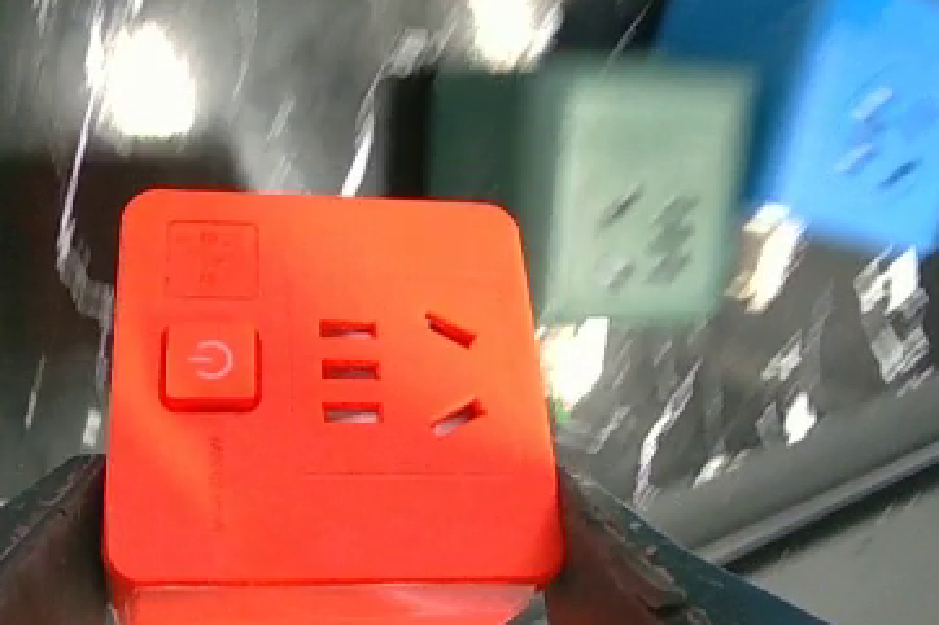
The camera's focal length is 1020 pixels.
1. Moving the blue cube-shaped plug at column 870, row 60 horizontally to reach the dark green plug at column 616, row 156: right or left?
Left.
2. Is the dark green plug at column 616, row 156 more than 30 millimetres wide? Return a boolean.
True
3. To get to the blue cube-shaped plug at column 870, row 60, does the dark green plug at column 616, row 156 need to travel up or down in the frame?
Up.
